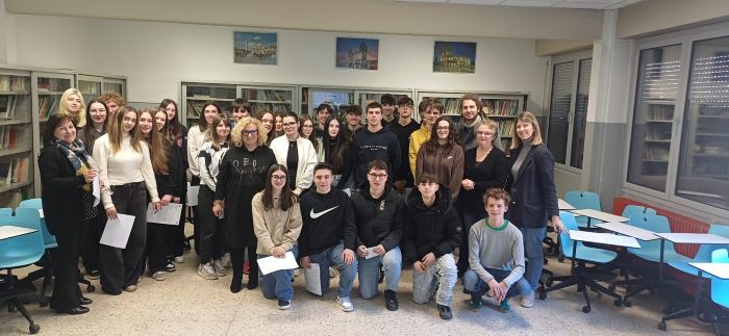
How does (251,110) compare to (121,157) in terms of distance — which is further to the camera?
(251,110)

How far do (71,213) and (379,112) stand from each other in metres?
2.38

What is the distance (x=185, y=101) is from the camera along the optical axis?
7480 mm

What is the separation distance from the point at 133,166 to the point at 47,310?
1.15 metres

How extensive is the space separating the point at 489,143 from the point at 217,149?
7.47ft

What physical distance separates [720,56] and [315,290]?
4.19 metres

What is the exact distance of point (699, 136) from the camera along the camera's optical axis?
15.5 feet

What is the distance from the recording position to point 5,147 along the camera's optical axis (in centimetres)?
488

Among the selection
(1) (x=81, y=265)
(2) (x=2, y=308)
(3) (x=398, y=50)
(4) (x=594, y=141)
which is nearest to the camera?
(2) (x=2, y=308)

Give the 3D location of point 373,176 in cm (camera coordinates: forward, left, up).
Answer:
(369, -7, -6)

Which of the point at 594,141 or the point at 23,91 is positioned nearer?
the point at 23,91

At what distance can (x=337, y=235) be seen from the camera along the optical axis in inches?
150

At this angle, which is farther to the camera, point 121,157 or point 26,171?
point 26,171

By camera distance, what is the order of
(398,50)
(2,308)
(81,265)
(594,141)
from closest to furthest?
(2,308)
(81,265)
(594,141)
(398,50)

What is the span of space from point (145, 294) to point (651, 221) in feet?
14.2

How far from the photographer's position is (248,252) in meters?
3.99

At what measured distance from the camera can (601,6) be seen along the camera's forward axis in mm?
5438

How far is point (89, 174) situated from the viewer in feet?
10.6

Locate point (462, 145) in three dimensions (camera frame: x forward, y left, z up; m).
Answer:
(4.23, -0.85, 0.20)

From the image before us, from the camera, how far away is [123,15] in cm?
532

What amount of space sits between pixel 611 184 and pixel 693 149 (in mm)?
1191

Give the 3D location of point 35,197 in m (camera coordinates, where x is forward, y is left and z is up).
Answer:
(5.21, 3.48, -0.31)

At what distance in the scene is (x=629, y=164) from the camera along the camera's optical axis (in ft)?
18.9
